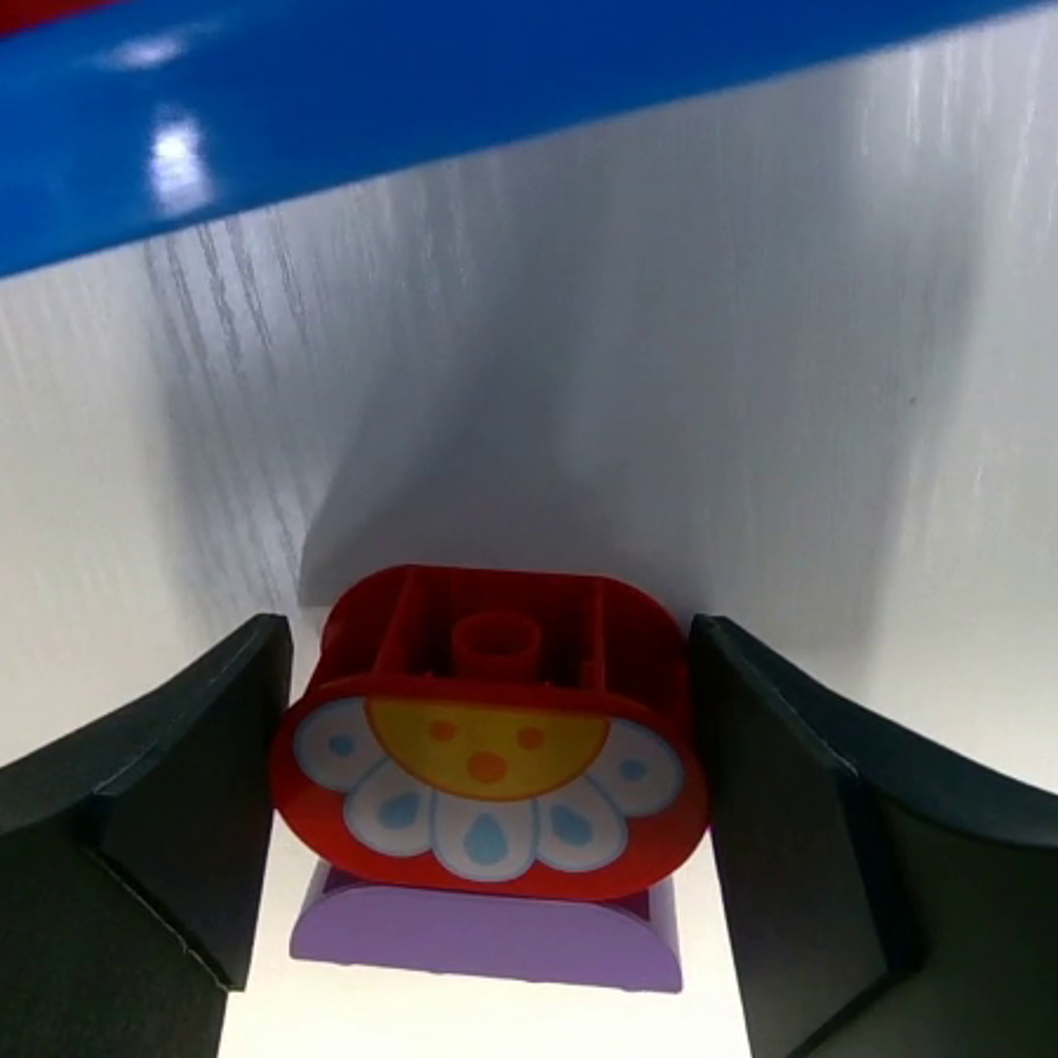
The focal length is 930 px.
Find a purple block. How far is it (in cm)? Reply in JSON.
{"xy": [356, 922], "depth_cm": 14.5}
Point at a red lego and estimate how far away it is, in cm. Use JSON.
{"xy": [485, 739], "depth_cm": 12.5}
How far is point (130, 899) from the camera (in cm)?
8.1
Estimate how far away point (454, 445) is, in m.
0.140
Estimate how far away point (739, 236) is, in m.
0.122
